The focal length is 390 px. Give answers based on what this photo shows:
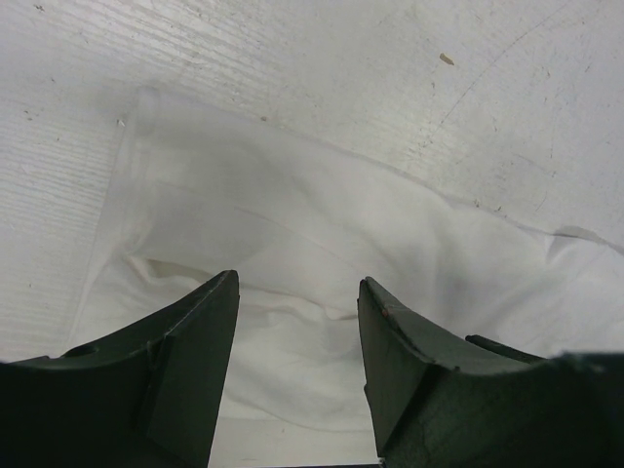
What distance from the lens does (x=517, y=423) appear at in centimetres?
4.1

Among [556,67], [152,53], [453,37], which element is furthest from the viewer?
[556,67]

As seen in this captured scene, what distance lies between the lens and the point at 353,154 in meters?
0.24

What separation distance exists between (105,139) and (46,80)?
0.113 feet

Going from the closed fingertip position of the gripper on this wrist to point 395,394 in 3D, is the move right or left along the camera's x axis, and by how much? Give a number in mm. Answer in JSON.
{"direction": "right", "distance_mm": 24}

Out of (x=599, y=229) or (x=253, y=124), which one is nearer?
(x=253, y=124)

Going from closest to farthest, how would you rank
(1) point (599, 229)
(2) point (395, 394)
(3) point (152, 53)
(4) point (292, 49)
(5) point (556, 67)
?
(2) point (395, 394)
(3) point (152, 53)
(4) point (292, 49)
(5) point (556, 67)
(1) point (599, 229)

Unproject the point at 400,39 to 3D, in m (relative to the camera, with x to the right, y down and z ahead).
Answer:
(0.053, -0.118, 0.225)

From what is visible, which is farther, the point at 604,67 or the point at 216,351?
the point at 604,67

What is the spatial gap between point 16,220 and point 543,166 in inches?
14.06

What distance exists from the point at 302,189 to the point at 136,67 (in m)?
0.11

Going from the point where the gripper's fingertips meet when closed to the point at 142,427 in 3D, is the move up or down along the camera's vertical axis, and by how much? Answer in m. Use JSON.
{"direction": "down", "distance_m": 0.018}

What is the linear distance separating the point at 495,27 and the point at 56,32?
9.78 inches

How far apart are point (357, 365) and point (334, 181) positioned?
0.520 ft

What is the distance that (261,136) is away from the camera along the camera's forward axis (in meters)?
0.22

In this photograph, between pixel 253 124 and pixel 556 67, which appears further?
pixel 556 67

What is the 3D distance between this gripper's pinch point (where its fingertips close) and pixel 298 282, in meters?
0.12

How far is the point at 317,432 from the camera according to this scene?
33.1 centimetres

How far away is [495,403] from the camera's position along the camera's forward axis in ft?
0.15

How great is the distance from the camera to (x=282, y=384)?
295 millimetres

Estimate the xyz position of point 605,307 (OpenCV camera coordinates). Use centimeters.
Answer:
(32.2, 7.5, 41.2)

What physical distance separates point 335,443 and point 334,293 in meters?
0.16

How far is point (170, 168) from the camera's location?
0.21 meters

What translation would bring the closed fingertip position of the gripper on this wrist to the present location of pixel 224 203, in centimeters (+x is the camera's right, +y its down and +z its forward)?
(-4.5, -3.8, 7.8)

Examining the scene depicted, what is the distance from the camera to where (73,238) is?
0.672 feet

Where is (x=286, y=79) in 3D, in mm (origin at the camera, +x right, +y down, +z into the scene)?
(-13, -88, 212)

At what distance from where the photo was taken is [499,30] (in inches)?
9.66
